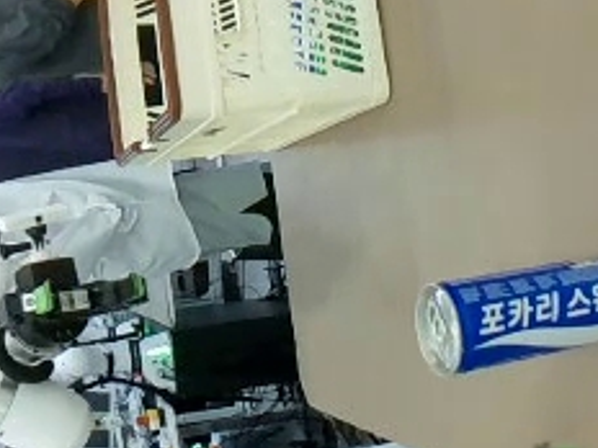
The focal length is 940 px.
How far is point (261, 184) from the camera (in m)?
2.17
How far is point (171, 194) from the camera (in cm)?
202.8
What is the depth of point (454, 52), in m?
0.71
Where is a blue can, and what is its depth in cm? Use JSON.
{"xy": [509, 317], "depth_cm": 49.8}
